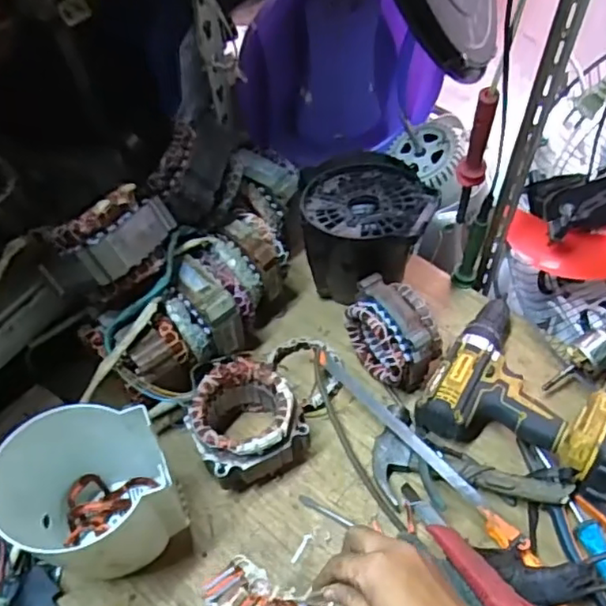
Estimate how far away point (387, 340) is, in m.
0.650
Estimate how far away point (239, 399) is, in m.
0.593
